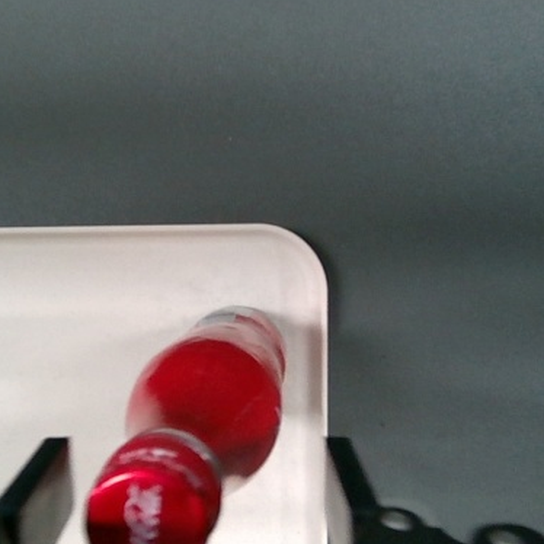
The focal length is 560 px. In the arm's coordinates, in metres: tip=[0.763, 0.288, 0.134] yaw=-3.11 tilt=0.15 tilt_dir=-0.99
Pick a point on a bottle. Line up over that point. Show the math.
Bottle: pixel (208, 406)
Spot straight below the gripper: (189, 459)
Gap right in the picture: about 0.005 m
Gap up in the picture: about 0.015 m
Picture right, in the arm's axes = (cos(yaw), sin(yaw)) = (cos(-3.11), sin(-3.11)) = (-1.000, -0.032)
Picture up, in the arm's axes = (-sin(yaw), cos(yaw)) = (0.032, -1.000)
Move = gap right * picture right + gap up * picture up = 0.005 * (-1.000, -0.032) + 0.015 * (0.032, -1.000) = (-0.005, -0.015) m
New position = tip + move = (0.763, 0.288) + (-0.005, -0.015) = (0.758, 0.273) m
Distance to move = sqrt((-0.005)^2 + (-0.015)^2) = 0.016 m
Lined up already (within 0.02 m)? 0.016 < 0.02, so yes
